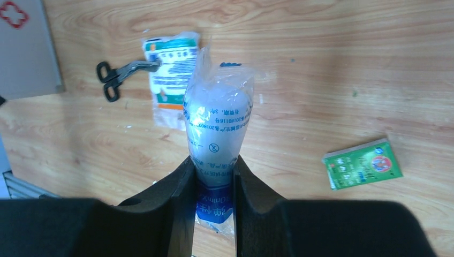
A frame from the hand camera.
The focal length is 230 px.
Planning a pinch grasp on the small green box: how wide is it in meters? 0.035 m.
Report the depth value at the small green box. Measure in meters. 0.208 m.
